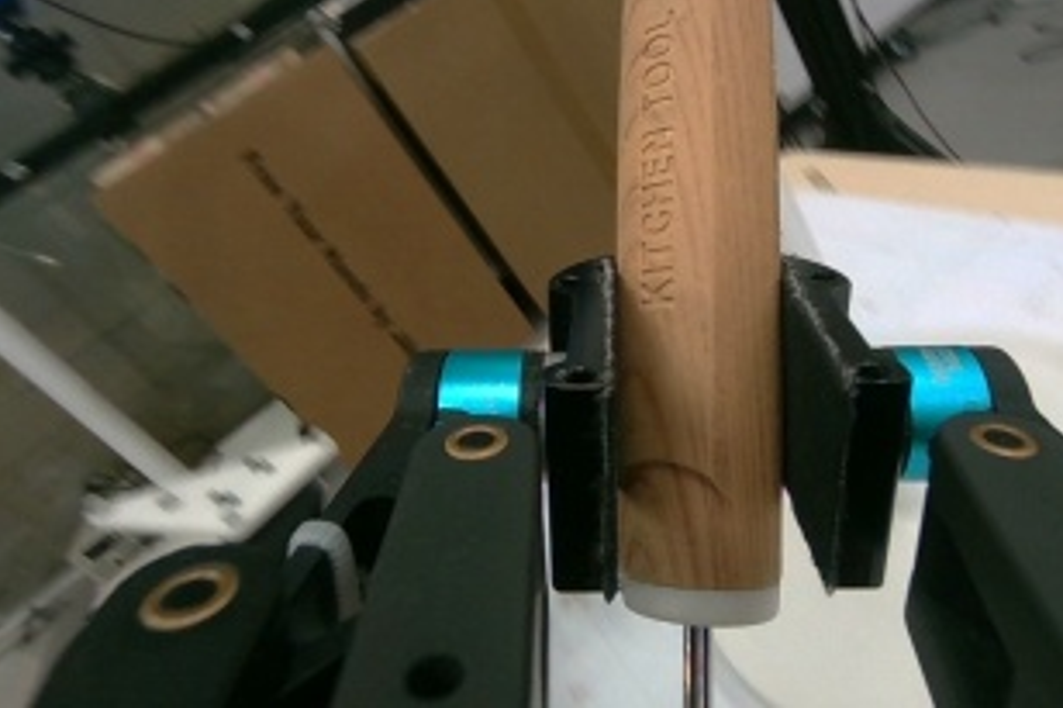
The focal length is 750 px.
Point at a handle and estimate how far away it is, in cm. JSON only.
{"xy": [698, 101], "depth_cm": 9.8}
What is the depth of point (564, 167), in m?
2.113
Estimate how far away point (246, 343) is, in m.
1.872
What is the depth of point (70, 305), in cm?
220.1
